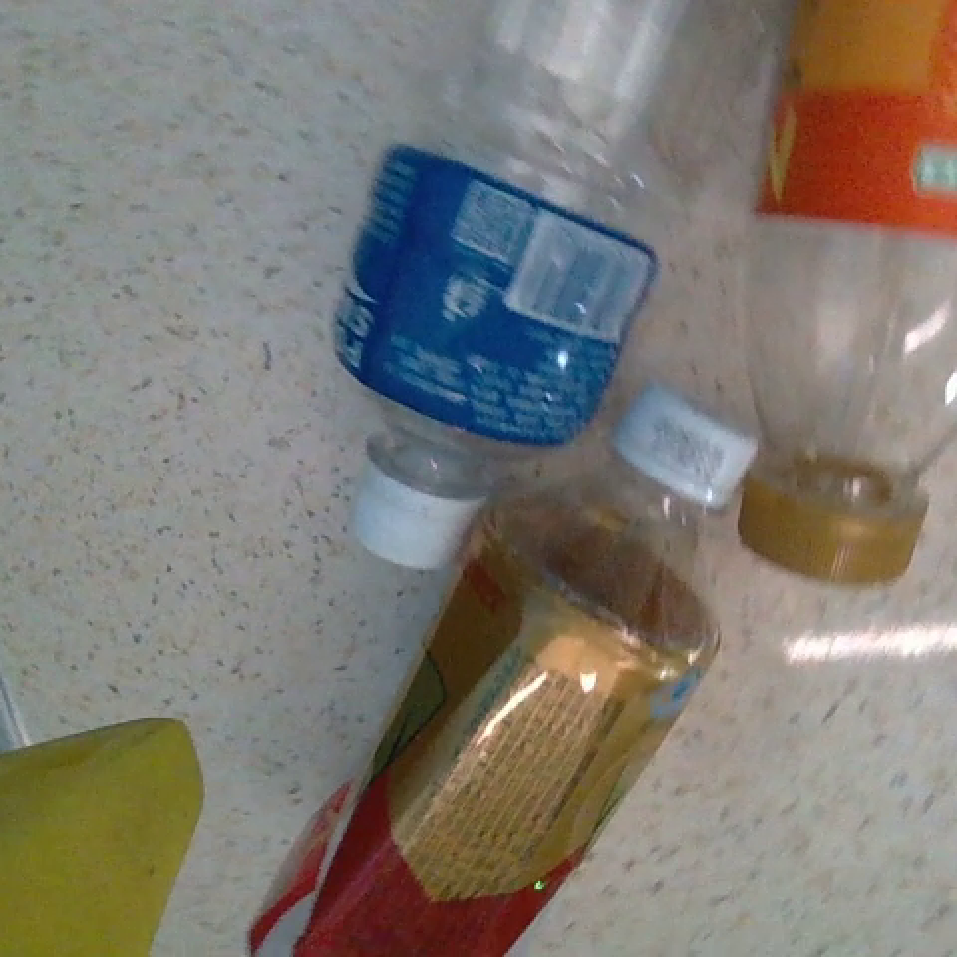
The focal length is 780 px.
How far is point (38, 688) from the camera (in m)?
0.270
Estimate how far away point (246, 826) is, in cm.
26.7
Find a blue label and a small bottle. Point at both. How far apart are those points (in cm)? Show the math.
Blue label: pixel (489, 308), depth ≈ 14.8 cm
Small bottle: pixel (573, 646), depth ≈ 15.7 cm
Gap in the image plane ≈ 6.8 cm
Depth gap = 15.7 - 14.8 = 0.9 cm
Distance = sqrt(gap in the image plane^2 + depth gap^2) = sqrt(6.8^2 + 0.9^2) = 6.9 cm
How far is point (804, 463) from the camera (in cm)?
17.3
